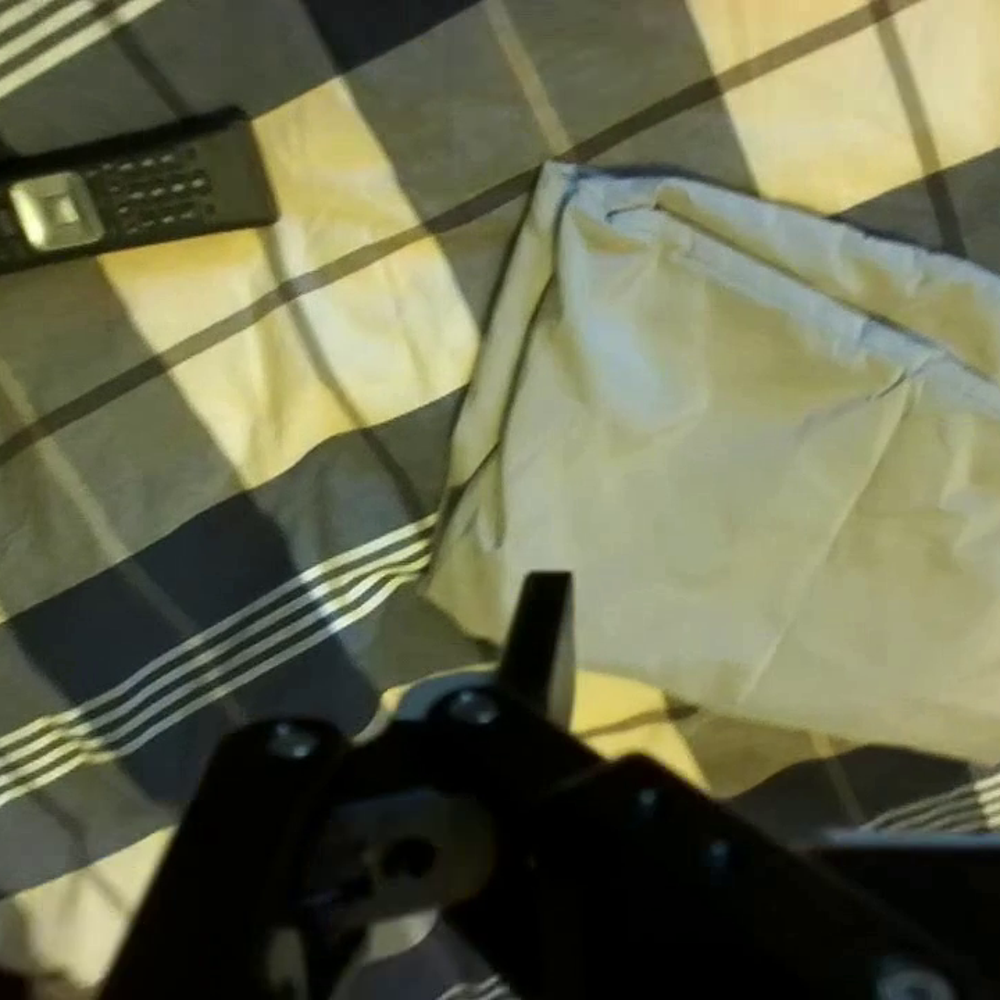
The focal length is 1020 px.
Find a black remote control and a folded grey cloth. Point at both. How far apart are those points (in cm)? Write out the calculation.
Black remote control: pixel (74, 202), depth ≈ 48.3 cm
Folded grey cloth: pixel (725, 486), depth ≈ 54.9 cm
Gap in the image plane ≈ 34.1 cm
Depth gap = 54.9 - 48.3 = 6.6 cm
Total distance = √(gap in the image plane² + depth gap²) = √(34.1² + 6.6²) = 34.7 cm
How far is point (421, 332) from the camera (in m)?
0.518
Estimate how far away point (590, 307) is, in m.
0.508
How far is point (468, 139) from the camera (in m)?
0.483
